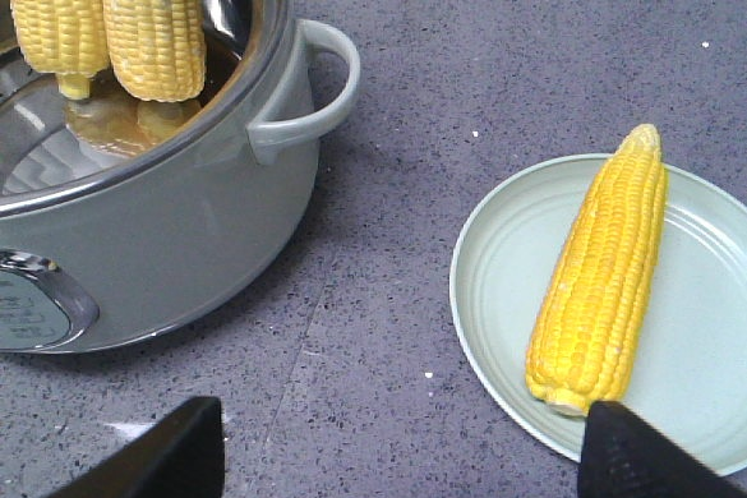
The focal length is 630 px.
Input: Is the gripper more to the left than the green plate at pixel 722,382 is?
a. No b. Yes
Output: b. Yes
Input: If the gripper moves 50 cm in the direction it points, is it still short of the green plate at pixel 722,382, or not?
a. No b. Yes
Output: a. No
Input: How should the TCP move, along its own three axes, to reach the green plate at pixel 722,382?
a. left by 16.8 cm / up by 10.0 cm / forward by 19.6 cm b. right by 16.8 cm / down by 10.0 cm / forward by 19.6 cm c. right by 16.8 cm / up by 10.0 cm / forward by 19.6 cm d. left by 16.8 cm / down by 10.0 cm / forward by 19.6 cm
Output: b. right by 16.8 cm / down by 10.0 cm / forward by 19.6 cm
